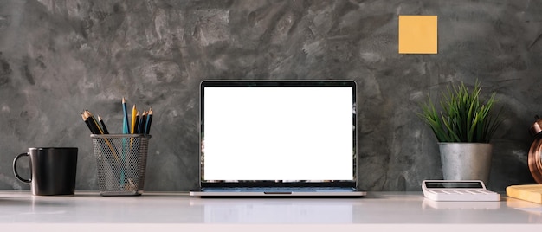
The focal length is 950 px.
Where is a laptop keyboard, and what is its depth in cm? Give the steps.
Pixel: (279, 189)
Opposite edges: (204, 189), (351, 189)
Size in pixels = 351 - 204 = 147 px
True size: about 27.1 cm
Distance = focal length * true size / size in pixels = 950 * 27.1 / 147 = 175.1 cm
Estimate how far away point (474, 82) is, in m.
1.897
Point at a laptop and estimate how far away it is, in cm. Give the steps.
Pixel: (278, 138)
Opposite edges: (200, 138), (356, 138)
Size in pixels = 356 - 200 = 156 px
True size: about 29.3 cm
Distance = focal length * true size / size in pixels = 950 * 29.3 / 156 = 178.4 cm
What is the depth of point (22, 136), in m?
1.892
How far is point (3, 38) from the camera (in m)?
1.902
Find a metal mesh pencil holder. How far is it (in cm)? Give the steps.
Pixel: (120, 163)
Opposite edges: (119, 134), (121, 195)
Size in pixels = sqrt((121 - 119)^2 + (195 - 134)^2) = 61 px
True size: about 11.2 cm
Distance = focal length * true size / size in pixels = 950 * 11.2 / 61 = 174.4 cm
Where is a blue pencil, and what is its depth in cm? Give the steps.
Pixel: (124, 141)
Opposite edges: (122, 185), (124, 98)
Size in pixels = sqrt((124 - 122)^2 + (185 - 98)^2) = 87 px
True size: about 16.6 cm
Distance = focal length * true size / size in pixels = 950 * 16.6 / 87 = 181.3 cm
